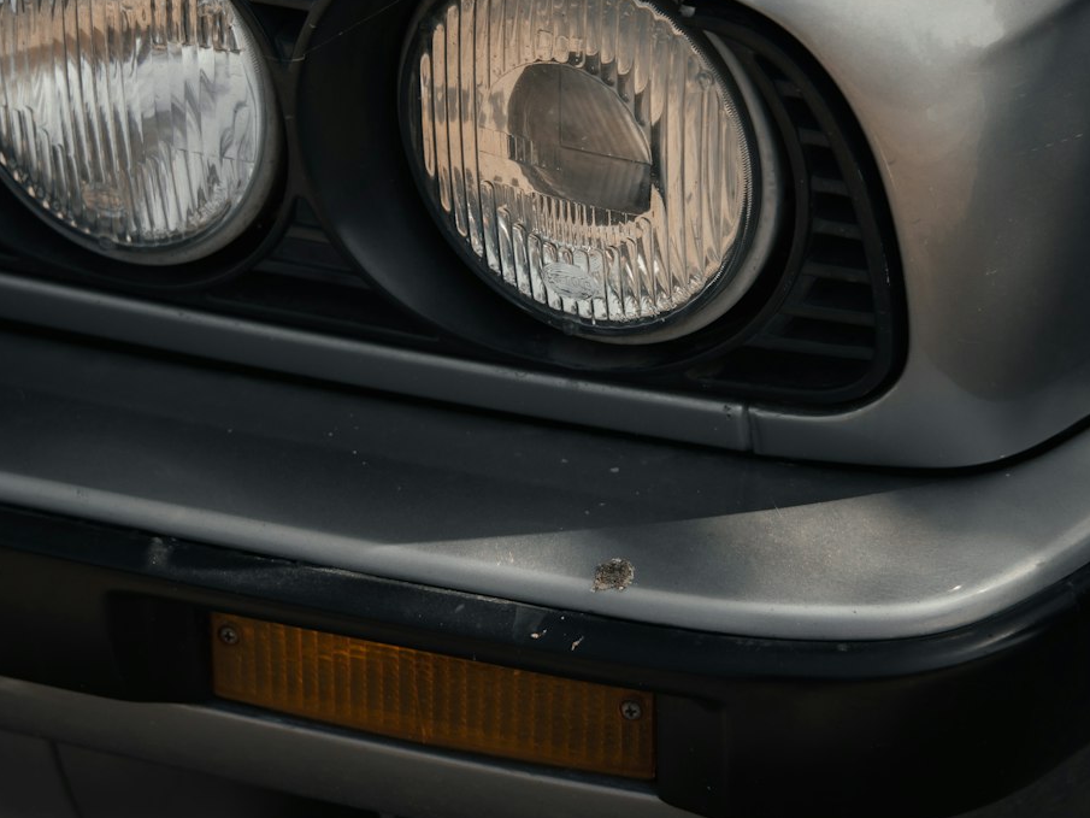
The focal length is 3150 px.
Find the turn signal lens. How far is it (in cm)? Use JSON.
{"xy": [435, 699], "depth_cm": 112.9}
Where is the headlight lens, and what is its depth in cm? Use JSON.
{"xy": [585, 152], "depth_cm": 111.5}
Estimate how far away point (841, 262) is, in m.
1.097
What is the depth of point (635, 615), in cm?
108.4
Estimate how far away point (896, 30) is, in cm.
104.6
